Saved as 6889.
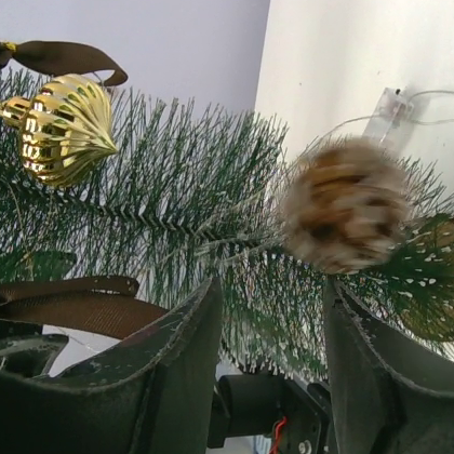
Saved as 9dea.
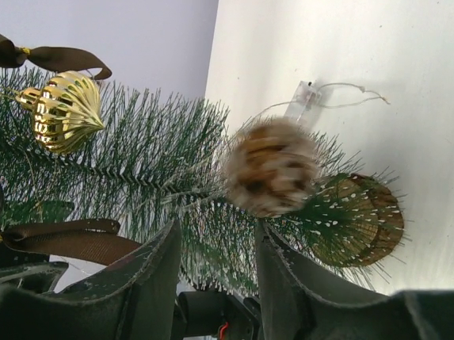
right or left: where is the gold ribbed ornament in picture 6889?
left
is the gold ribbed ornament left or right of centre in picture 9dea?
left
